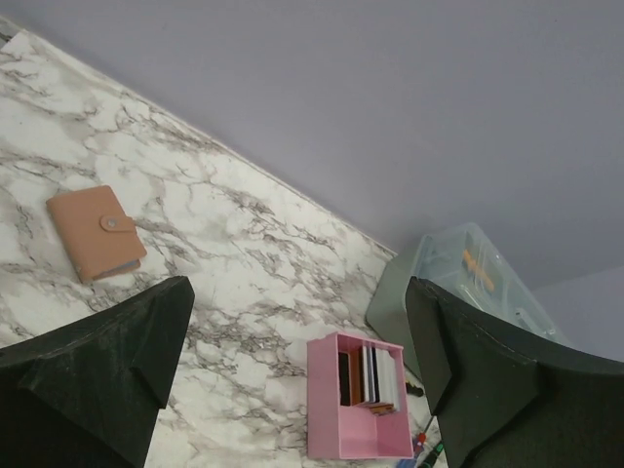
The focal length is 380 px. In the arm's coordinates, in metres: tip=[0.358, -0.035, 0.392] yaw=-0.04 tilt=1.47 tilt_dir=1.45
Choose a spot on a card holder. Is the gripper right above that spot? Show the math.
Card holder: at (94, 232)
Where the gripper would land: (76, 406)
Error right in the picture ≈ -0.043 m, ignoring height (the point only appears right of the landing spot because of the viewpoint)
Error up in the picture ≈ 0.185 m
Picture right, in the arm's axes = (cos(yaw), sin(yaw)) = (cos(-0.04), sin(-0.04)) = (0.999, -0.040)
Picture up, in the arm's axes = (-sin(yaw), cos(yaw)) = (0.040, 0.999)
Move = error right · picture right + error up · picture up = -0.043 · (0.999, -0.040) + 0.185 · (0.040, 0.999) = (-0.036, 0.187) m
New position = tip + move = (0.358, -0.035) + (-0.036, 0.187) = (0.322, 0.152) m
Distance to move = √((-0.036)² + 0.187²) = 0.190 m
Lined up (within 0.02 m)? 0.190 ≥ 0.02, so no
